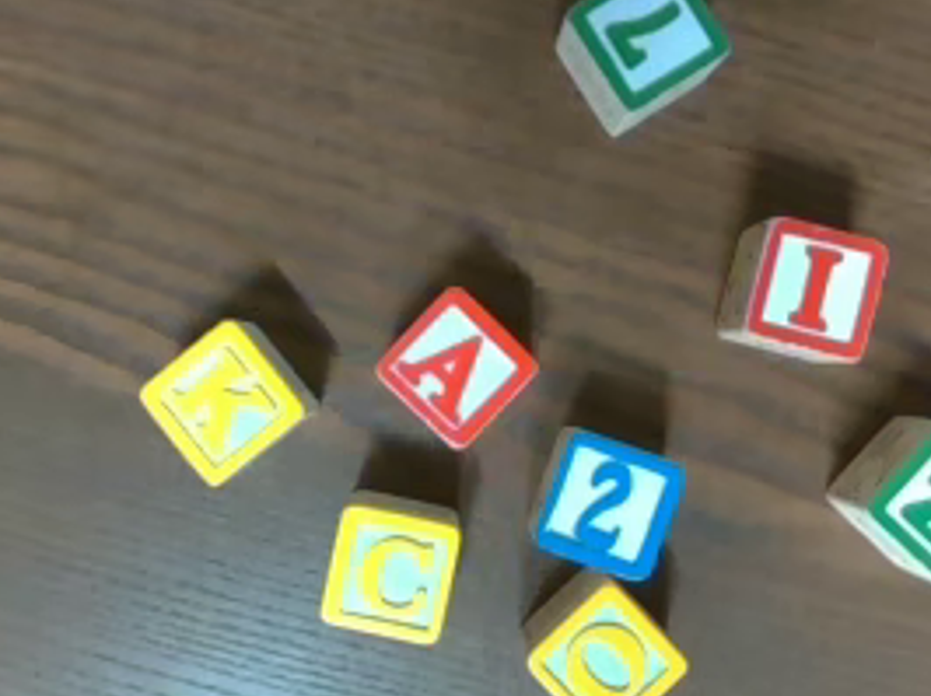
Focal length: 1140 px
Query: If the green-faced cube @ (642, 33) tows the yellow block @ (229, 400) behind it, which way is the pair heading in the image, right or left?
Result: right
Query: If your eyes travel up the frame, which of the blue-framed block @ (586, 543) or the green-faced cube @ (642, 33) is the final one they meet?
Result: the green-faced cube
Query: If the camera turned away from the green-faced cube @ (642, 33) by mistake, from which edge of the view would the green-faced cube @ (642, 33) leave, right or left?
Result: right
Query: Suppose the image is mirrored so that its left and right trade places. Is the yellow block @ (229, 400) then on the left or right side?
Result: right
